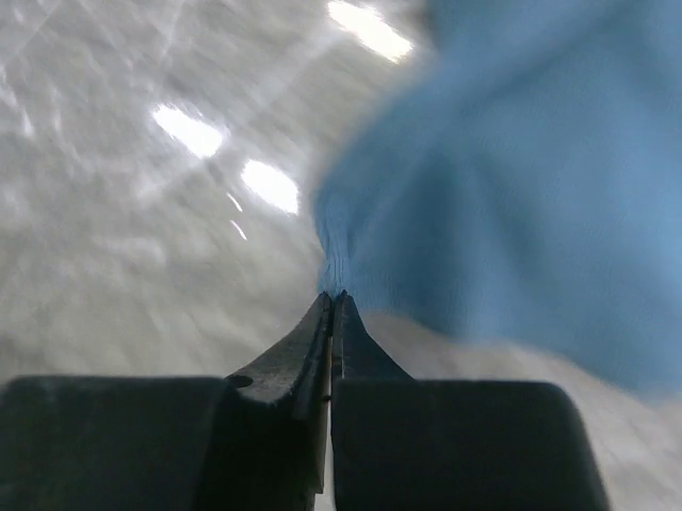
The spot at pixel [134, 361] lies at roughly 0.180 m from the camera.
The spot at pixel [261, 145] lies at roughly 0.148 m from the camera.
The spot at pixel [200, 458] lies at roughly 0.030 m from the camera.
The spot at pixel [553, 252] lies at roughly 0.150 m from the camera.
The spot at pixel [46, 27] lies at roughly 0.140 m from the camera.
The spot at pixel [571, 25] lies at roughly 0.127 m from the camera.
